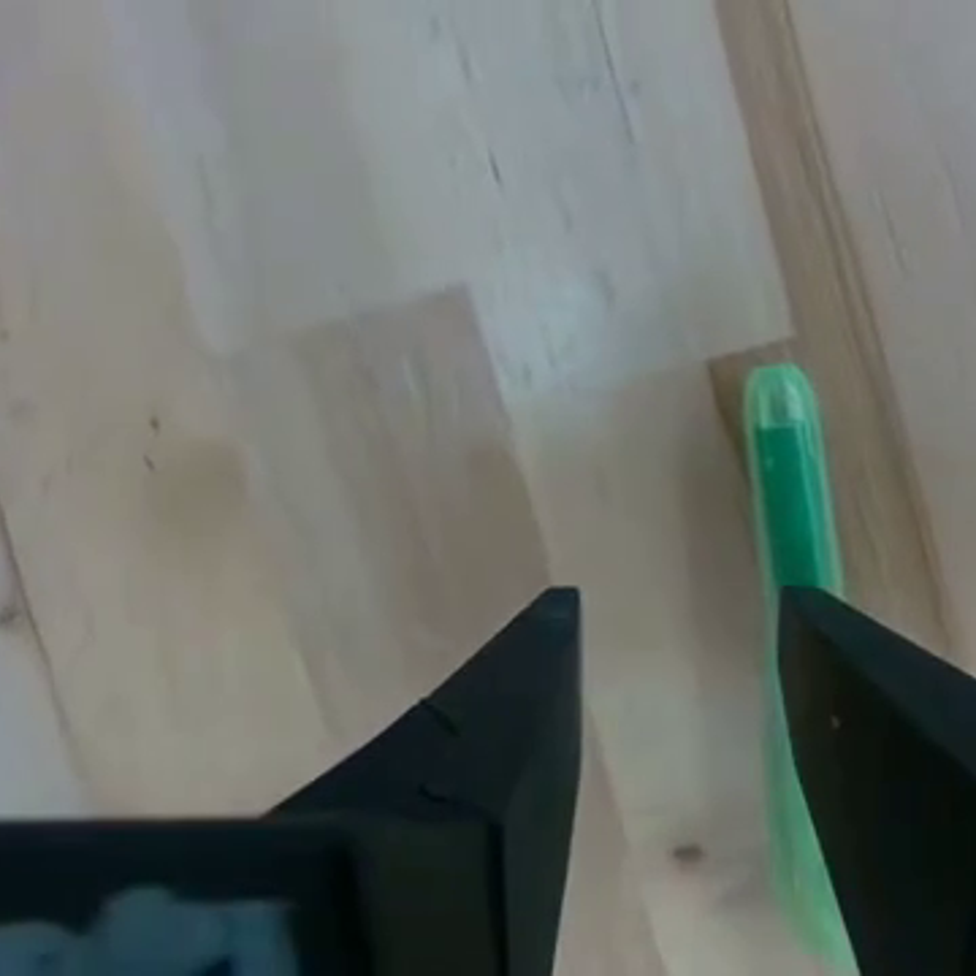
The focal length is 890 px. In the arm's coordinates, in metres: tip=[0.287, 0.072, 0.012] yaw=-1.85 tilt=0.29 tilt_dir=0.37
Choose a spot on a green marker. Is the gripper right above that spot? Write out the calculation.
Green marker: at (784, 424)
Where the gripper would land: (712, 582)
Error right in the image: about 0.011 m
Error up in the image: about 0.025 m
Image right, in the arm's axes = (cos(yaw), sin(yaw)) = (cos(-1.85), sin(-1.85)) = (-0.276, -0.961)
Image up, in the arm's axes = (-sin(yaw), cos(yaw)) = (0.961, -0.276)
Move = error right * image right + error up * image up = 0.011 * (-0.276, -0.961) + 0.025 * (0.961, -0.276) = (0.021, -0.017) m
Target = tip + move = (0.287, 0.072) + (0.021, -0.017) = (0.308, 0.055) m
Distance to move = sqrt(0.021^2 + (-0.017)^2) = 0.027 m
Lined up (within 0.02 m)? 0.027 >= 0.02, so no
